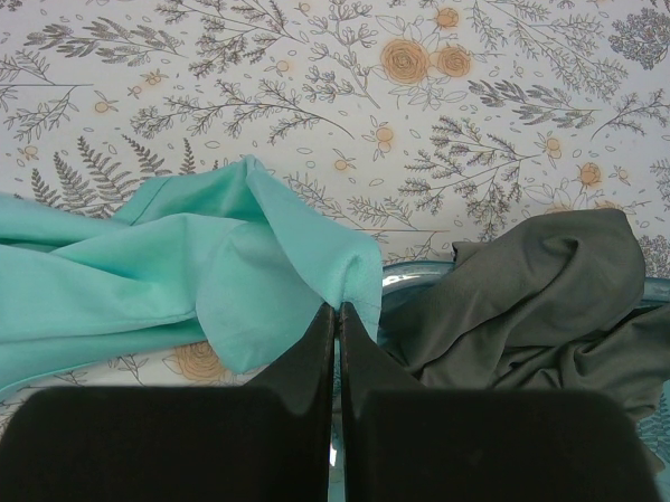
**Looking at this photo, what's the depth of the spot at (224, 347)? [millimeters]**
226 mm

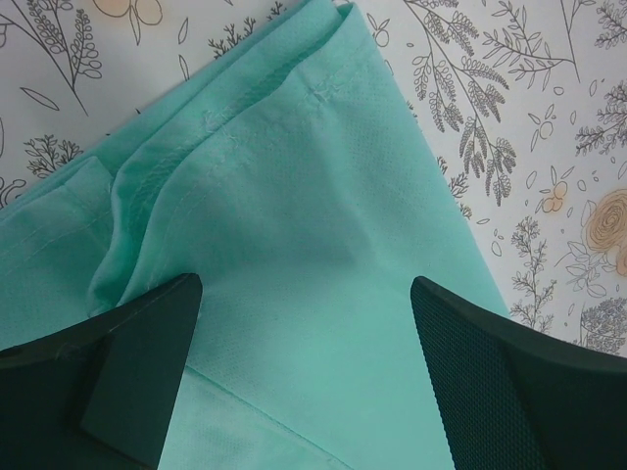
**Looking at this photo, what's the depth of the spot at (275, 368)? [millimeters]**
176 mm

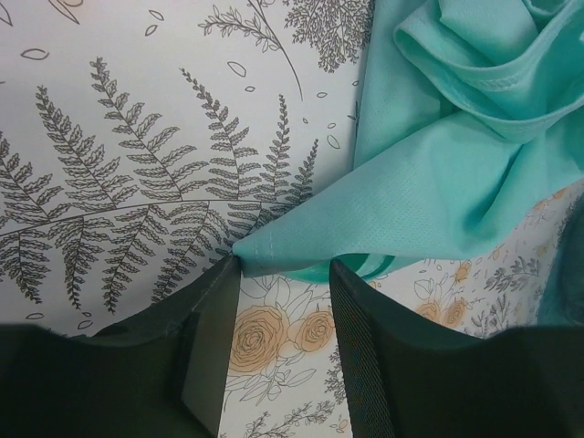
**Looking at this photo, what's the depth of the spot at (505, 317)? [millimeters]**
347 mm

